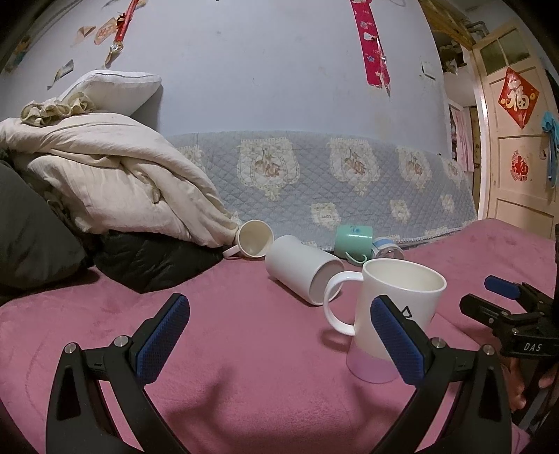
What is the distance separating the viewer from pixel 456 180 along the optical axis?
2.415 feet

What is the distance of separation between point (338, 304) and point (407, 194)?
1.989 ft

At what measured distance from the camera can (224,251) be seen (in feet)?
1.57

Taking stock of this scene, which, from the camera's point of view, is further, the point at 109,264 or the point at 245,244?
the point at 245,244

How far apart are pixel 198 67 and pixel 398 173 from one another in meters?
0.87

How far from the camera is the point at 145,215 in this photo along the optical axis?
0.30 m

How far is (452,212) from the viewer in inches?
27.56

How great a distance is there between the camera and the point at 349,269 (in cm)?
44.8

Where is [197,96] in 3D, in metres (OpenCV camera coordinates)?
(-0.301, -0.502, 0.638)

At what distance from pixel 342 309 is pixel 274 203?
1.363ft

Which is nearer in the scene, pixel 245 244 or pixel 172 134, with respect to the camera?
pixel 245 244

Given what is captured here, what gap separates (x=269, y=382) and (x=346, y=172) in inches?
25.61

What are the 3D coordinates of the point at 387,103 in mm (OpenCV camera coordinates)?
(475, -565, 726)

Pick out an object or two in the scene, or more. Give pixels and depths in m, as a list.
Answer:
- cream cup (252, 239): 0.481 m
- green cup (353, 241): 0.479 m
- plain white mug (300, 269): 0.294 m
- pink blanket (245, 349): 0.199 m

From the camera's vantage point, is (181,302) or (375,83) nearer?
(181,302)

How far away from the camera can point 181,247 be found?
0.37 meters

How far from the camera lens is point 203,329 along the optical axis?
0.738ft

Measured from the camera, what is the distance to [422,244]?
0.64 meters
